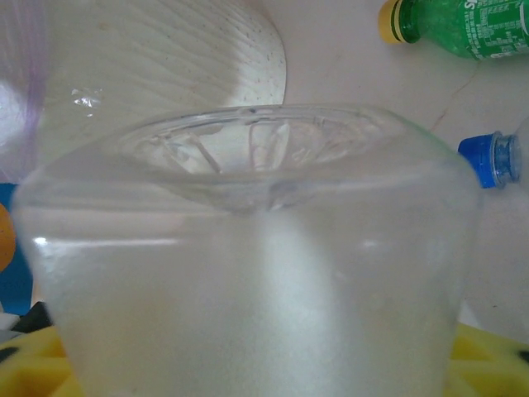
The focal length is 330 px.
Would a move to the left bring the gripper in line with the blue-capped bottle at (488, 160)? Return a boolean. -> False
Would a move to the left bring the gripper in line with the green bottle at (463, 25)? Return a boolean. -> False
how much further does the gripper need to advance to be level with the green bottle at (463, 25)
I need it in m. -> 0.135 m.
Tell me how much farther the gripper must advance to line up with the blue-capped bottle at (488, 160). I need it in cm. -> 9.4 cm.
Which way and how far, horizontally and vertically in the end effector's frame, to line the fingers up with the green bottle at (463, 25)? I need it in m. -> Right 0.108 m; up 0.078 m.
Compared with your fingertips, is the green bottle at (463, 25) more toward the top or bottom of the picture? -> Top.
